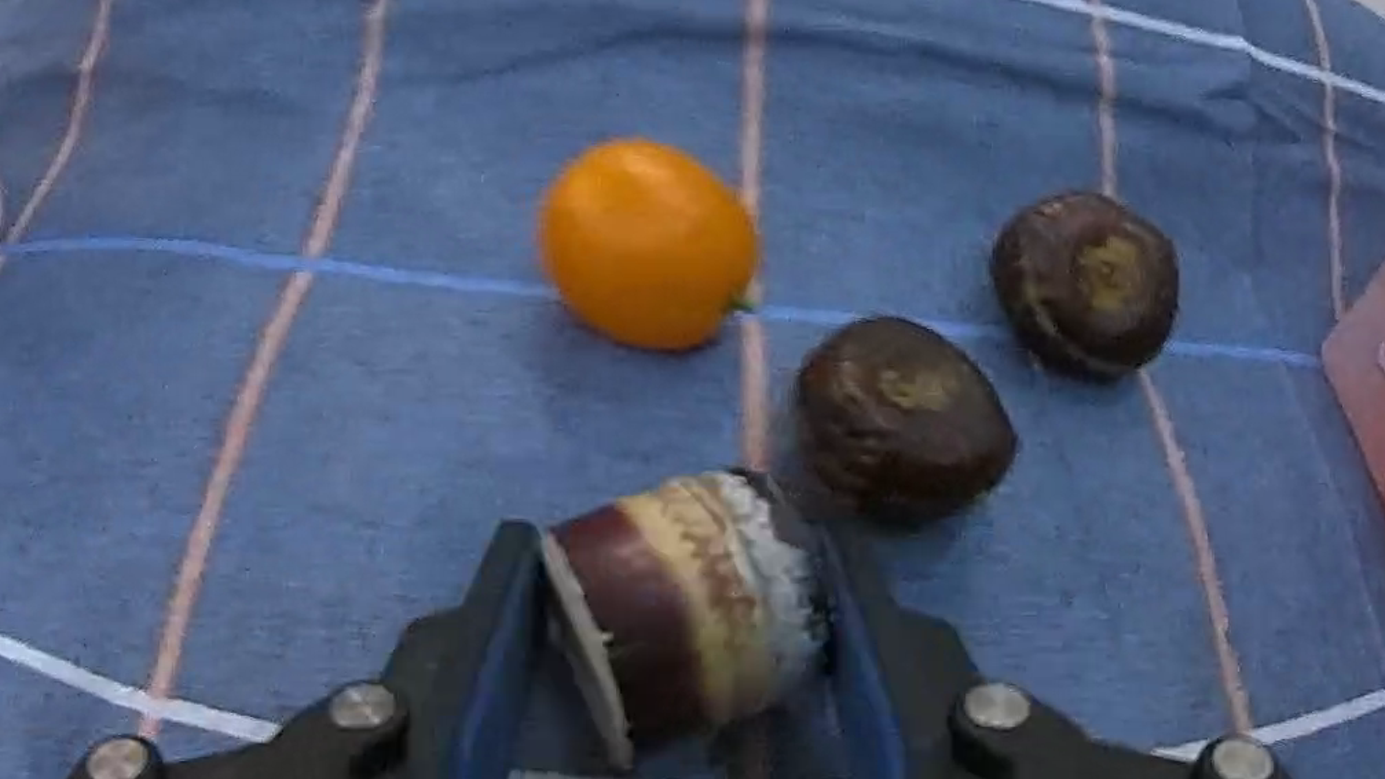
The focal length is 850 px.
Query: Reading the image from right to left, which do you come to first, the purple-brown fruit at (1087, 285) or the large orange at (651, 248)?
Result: the purple-brown fruit
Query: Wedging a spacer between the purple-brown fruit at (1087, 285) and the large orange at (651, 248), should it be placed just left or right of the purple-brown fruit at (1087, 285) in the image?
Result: left
